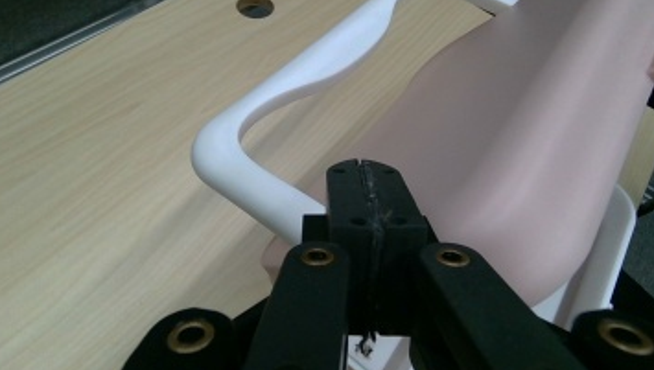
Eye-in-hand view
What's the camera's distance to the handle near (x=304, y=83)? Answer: 17.6 centimeters
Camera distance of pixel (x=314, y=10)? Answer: 53.4 centimeters
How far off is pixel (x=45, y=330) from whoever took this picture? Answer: 30.6 centimeters
